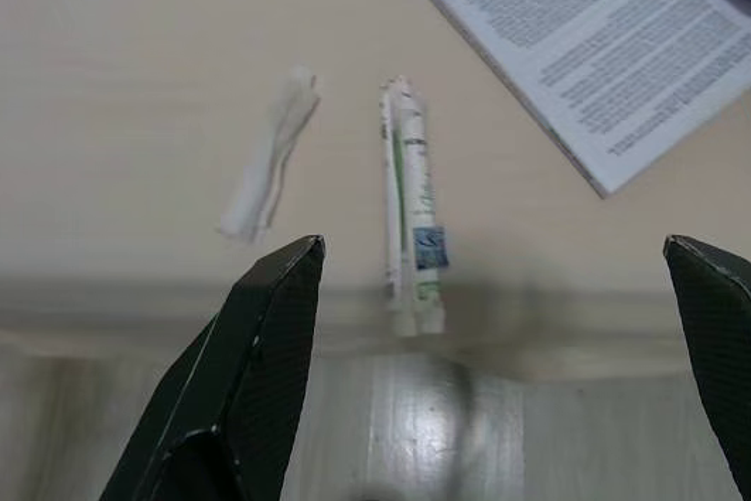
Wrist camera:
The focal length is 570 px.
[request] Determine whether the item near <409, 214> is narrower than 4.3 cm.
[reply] Yes
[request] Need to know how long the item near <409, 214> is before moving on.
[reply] Roughly 15.2 cm
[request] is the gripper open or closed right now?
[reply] the gripper is open, with a wide gap between its fingers.
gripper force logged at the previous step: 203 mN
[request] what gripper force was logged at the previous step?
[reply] 203 mN
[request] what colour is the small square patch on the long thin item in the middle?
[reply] the small square patch is blue.
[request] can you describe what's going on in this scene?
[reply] a gripper is looking down at the edge of a pale table. there's a crumpled white strip on the left, a long thin printed wrapper in the middle and some printed pages at the top right. the floor shows below the table edge.
